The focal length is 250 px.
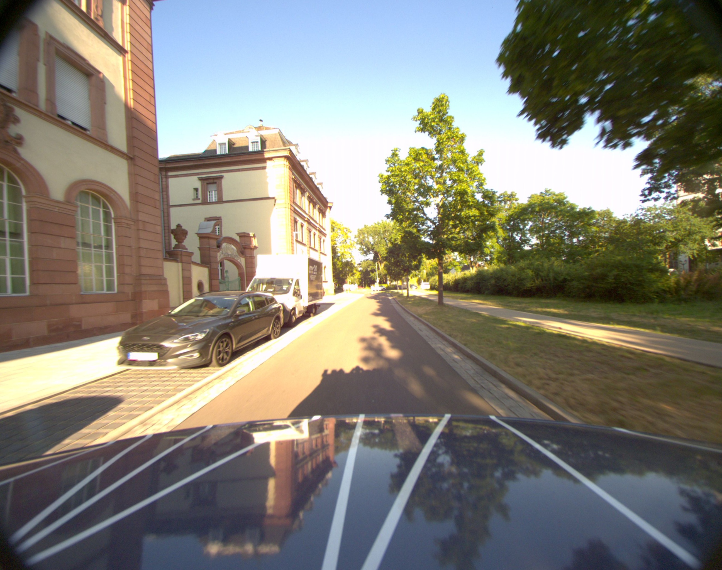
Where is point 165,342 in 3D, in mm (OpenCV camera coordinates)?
(-3490, 970, 4503)

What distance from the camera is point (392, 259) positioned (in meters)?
24.6

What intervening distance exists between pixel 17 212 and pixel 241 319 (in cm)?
770

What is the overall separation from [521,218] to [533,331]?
59.6 metres

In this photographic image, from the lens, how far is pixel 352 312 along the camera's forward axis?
16.1m

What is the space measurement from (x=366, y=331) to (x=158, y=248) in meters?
9.55

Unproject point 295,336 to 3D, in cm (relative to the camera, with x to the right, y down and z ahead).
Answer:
(-241, 174, 920)

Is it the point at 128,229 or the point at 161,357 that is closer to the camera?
the point at 161,357

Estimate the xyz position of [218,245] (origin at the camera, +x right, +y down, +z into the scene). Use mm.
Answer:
(-9732, -2895, 17127)

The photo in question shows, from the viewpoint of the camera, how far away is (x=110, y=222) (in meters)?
9.39

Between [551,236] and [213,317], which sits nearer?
[213,317]

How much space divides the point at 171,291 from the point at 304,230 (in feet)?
65.7

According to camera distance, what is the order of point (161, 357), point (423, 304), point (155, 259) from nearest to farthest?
point (161, 357) < point (155, 259) < point (423, 304)

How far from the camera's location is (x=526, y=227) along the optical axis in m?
55.0

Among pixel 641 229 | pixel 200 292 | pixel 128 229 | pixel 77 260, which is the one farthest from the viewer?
pixel 641 229

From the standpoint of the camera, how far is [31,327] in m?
6.93

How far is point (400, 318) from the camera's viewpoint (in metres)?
12.9

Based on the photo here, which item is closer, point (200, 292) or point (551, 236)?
point (200, 292)

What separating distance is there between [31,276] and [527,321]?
51.4 ft

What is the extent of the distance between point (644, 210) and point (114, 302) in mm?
71192

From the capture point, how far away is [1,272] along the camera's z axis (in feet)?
22.7

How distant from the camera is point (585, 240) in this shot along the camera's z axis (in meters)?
61.1

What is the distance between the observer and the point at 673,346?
5487 mm
